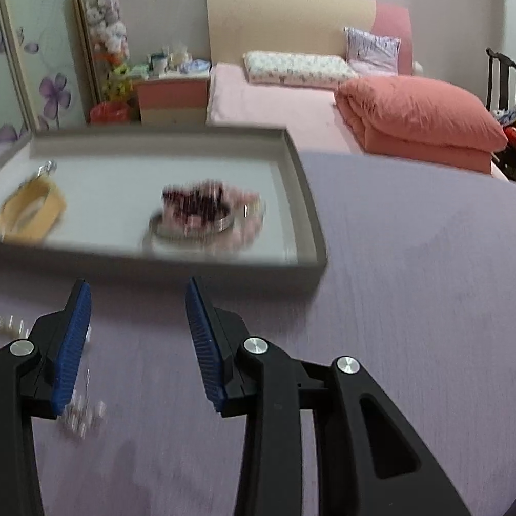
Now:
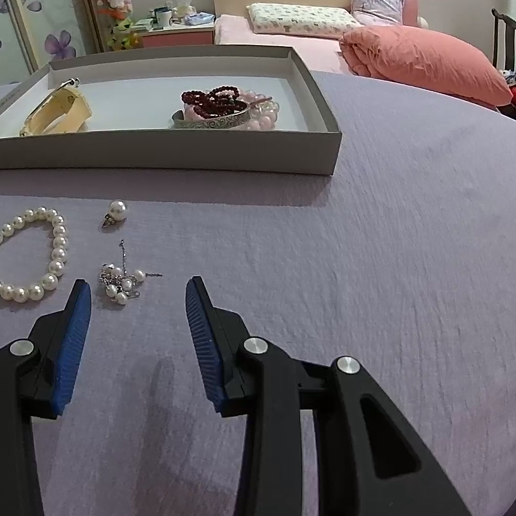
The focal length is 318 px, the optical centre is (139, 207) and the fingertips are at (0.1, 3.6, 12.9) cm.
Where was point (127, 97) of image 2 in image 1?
[108, 183]
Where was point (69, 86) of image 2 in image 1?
[44, 174]
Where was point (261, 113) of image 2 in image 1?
[246, 218]
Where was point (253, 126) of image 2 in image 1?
[235, 239]
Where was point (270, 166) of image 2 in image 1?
[247, 291]
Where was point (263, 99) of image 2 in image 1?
[249, 196]
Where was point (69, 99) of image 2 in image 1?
[44, 188]
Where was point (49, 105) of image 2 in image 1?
[23, 194]
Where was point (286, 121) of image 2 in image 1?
[272, 229]
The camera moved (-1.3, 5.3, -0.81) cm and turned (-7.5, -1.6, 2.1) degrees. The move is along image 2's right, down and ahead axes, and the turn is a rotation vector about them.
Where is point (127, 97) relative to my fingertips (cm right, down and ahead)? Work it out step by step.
Same point in image 1: (108, 183)
Lens distortion: too large to triangulate
Depth by eye ≈ 33.7 cm
Right of the camera ≈ -1.3 cm
Down from the camera ≈ -12.2 cm
Offset = (right, down, depth) - fingertips = (-1.3, -12.2, 33.7) - (0.1, 3.6, 12.9) = (-1.4, -15.8, 20.8) cm
Is that point where the fingertips would close? no
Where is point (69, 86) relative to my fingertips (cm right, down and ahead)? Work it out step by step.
Same point in image 1: (44, 174)
Lens distortion: too large to triangulate
Depth by eye ≈ 27.8 cm
Right of the camera ≈ -6.6 cm
Down from the camera ≈ -11.3 cm
Offset = (right, down, depth) - fingertips = (-6.6, -11.3, 27.8) - (0.1, 3.6, 12.9) = (-6.7, -14.9, 14.9) cm
Is that point where the fingertips would close? no
